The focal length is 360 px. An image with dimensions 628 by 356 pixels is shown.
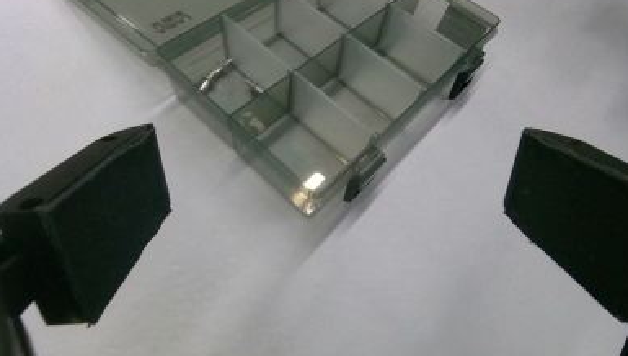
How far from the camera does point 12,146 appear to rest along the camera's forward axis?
210mm

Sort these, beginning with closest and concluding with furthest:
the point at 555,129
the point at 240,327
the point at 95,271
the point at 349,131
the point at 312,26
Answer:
the point at 95,271 → the point at 240,327 → the point at 349,131 → the point at 312,26 → the point at 555,129

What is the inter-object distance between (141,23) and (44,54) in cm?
6.7

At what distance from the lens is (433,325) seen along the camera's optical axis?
19.1 cm

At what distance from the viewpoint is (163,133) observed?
225 mm

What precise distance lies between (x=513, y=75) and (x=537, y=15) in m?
0.093

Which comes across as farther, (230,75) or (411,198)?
(230,75)

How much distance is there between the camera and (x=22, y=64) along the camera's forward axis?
0.237 meters

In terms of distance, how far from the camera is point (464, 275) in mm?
205

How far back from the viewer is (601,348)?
0.641ft

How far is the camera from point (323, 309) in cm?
18.8

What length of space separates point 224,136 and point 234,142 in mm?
14

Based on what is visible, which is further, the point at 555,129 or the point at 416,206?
the point at 555,129

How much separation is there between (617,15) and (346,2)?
281mm

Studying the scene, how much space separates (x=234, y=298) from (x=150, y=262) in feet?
0.160

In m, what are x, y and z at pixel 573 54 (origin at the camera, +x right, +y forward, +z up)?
(0.228, 0.306, 0.108)

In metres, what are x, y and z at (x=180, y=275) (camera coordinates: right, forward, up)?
(-0.071, 0.188, -0.051)

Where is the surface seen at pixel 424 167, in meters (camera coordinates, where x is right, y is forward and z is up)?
(0.074, 0.235, 0.007)

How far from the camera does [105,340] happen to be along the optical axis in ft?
0.560

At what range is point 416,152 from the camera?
24.0 centimetres

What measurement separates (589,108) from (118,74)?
0.357 m

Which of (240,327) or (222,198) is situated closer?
(240,327)

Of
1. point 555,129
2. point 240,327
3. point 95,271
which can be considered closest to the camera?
point 95,271
